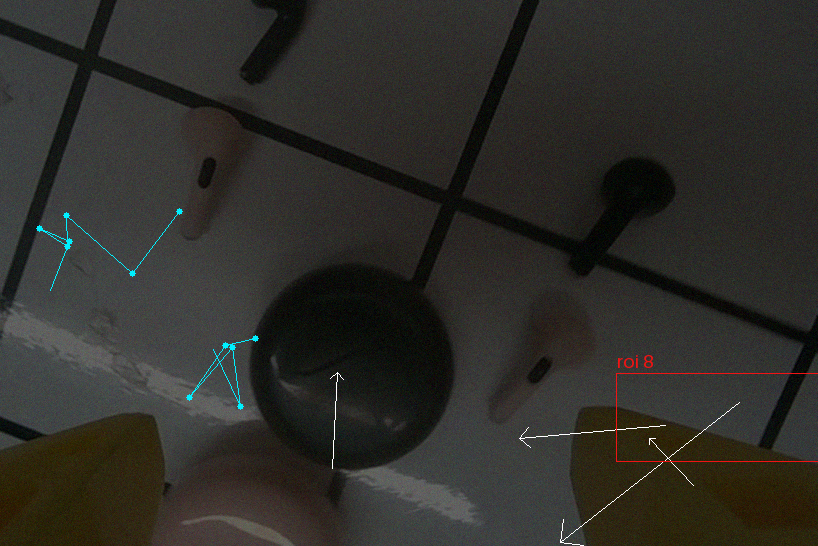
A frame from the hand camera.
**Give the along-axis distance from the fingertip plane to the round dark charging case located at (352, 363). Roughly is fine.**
Something like 5cm.

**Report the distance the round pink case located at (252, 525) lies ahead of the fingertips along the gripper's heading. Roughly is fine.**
Approx. 3cm.

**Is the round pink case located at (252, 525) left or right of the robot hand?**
That's left.

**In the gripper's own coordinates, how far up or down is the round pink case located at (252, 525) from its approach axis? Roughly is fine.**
Move 6cm down.

